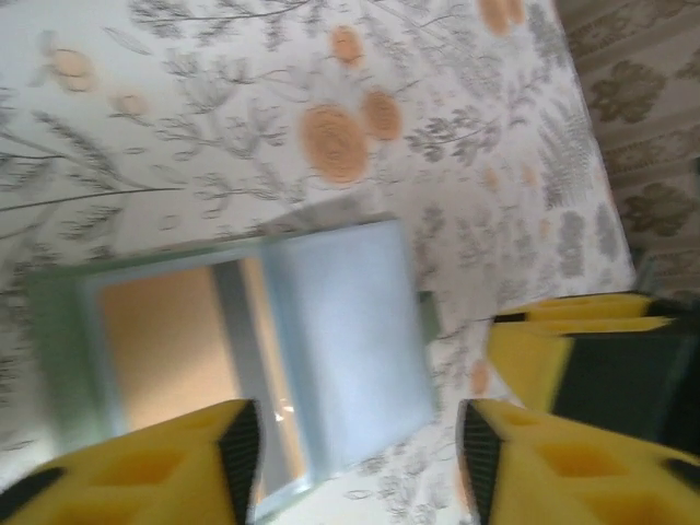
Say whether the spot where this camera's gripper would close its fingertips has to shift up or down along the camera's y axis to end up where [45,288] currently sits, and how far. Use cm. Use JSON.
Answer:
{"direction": "up", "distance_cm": 2.7}

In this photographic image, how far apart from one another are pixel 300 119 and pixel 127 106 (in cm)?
7.2

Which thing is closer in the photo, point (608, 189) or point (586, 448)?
point (586, 448)

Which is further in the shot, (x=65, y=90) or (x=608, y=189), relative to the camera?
(x=608, y=189)

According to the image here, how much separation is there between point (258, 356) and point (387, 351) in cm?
6.2

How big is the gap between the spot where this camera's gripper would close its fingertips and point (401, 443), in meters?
0.131

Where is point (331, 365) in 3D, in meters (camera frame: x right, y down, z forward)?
(-0.009, 0.043, 0.177)

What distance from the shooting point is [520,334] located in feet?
0.534

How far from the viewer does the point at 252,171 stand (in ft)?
0.568

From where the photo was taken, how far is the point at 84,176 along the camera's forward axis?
0.438ft

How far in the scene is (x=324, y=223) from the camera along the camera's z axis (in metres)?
0.194

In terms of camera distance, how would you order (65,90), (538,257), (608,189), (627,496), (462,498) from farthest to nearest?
(608,189), (538,257), (462,498), (65,90), (627,496)

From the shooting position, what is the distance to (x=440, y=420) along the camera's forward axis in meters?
0.232

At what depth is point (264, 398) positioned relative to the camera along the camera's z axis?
15.8 centimetres

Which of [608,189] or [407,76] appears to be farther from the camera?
[608,189]

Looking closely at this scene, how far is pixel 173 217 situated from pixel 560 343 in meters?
0.142

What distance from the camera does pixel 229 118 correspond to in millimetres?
169

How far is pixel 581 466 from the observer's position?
0.237ft

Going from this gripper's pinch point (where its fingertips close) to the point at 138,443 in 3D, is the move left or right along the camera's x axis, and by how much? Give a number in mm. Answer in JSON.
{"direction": "left", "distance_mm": 39}

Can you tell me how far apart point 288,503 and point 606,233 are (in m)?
0.408

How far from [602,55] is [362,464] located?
0.495 m

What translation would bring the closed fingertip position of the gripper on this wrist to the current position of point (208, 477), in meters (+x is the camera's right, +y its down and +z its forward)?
(-0.025, -0.001, -0.028)

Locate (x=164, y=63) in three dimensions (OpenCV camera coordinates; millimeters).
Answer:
(-69, -73, 154)

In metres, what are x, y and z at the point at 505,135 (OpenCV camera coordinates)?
(0.113, -0.095, 0.316)

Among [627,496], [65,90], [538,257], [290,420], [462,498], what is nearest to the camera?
[627,496]

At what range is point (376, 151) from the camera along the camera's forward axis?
0.223m

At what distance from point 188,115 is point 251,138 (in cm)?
2.6
